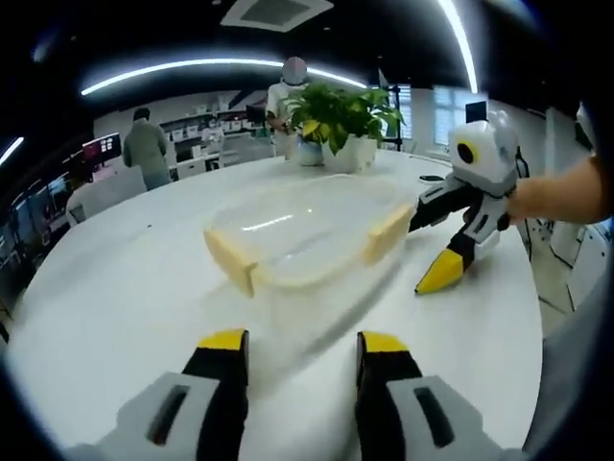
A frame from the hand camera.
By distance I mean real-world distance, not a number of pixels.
Distance of the spot at pixel 193,209 relative to the spot at pixel 318,332? Use a full sentence.
The Euclidean distance from the spot at pixel 318,332 to the spot at pixel 193,209 measures 38.3 cm.
Order the spot at pixel 193,209 and the spot at pixel 187,348 by distance to the camera: which is closest? Use a full sentence.
The spot at pixel 193,209 and the spot at pixel 187,348 differ in depth, and the closer of them is the spot at pixel 187,348.
Guess how far the spot at pixel 318,332 is from the lens. Use a full sentence.
The spot at pixel 318,332 lies at roughly 13.2 cm from the camera.
Camera-to-spot at pixel 231,340 range? Use a full sentence.
As far as I can tell, the spot at pixel 231,340 is 9.0 cm from the camera.
Find the depth of the spot at pixel 197,81. Use a full sentence.
The photo places the spot at pixel 197,81 at a depth of 333.5 cm.
Which is closer to the camera if you compare the spot at pixel 181,128 and the spot at pixel 160,232? Use a full sentence.
Looking at the spot at pixel 181,128 and the spot at pixel 160,232, what sits nearer the lens is the spot at pixel 160,232.
how far the spot at pixel 160,232 from the spot at pixel 197,81
Use a full sentence.
A straight line from the spot at pixel 160,232 to the spot at pixel 197,81 would be 544.2 cm long.
